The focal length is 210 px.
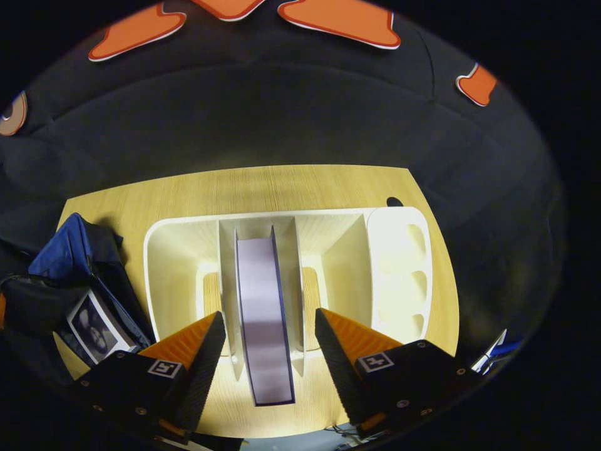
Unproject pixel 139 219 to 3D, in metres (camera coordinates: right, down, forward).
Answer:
(-0.360, -0.019, 0.347)

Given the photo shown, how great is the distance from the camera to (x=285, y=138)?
0.350 metres

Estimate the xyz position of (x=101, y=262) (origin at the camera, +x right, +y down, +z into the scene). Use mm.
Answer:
(-332, 71, 207)

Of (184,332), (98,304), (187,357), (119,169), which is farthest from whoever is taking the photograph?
(119,169)

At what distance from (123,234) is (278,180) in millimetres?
396

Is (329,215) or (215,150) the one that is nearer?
(329,215)

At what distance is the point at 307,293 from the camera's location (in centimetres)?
33.7

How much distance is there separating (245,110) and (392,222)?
0.905ft

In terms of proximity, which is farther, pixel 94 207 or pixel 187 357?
pixel 94 207

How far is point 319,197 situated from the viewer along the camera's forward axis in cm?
44.8

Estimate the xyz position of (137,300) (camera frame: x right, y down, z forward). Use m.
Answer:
(-0.296, 0.162, 0.257)

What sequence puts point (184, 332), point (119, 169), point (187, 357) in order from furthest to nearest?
point (119, 169) → point (184, 332) → point (187, 357)

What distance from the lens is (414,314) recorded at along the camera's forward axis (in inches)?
8.26

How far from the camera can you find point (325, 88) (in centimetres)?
22.9

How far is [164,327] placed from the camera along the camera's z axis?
0.163 m

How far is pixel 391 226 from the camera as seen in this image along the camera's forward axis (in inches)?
9.12

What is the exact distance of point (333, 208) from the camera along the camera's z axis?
0.442 metres

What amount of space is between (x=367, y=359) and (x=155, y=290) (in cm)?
21.5

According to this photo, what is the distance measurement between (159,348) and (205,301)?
0.252m

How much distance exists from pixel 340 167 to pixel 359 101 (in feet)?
0.805

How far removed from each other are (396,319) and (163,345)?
244mm

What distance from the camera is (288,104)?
0.854ft
